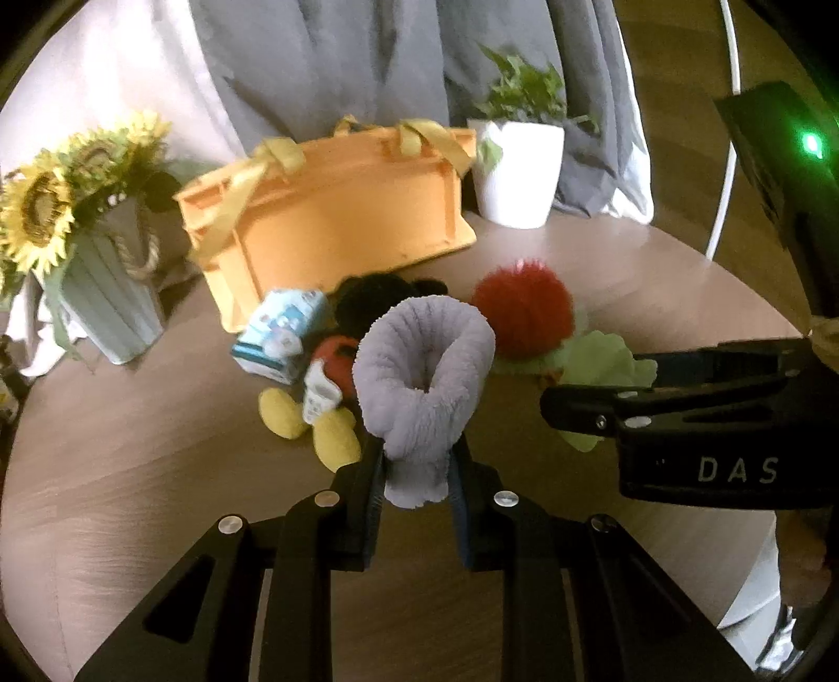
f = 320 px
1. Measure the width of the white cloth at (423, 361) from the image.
4 cm.
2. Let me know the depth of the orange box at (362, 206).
27 cm.
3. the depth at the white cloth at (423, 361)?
14 cm.
